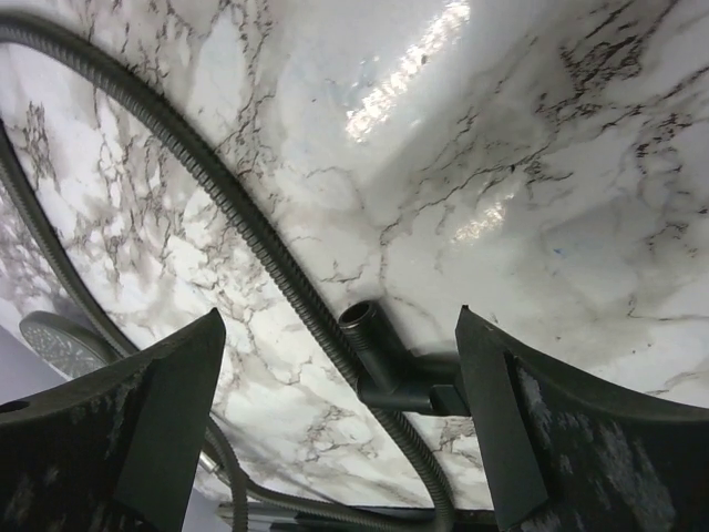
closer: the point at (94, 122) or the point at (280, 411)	point at (94, 122)
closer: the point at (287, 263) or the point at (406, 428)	point at (287, 263)
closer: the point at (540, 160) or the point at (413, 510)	point at (540, 160)
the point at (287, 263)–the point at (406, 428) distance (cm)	12.7
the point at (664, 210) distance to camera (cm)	13.0
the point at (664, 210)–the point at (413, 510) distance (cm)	31.8
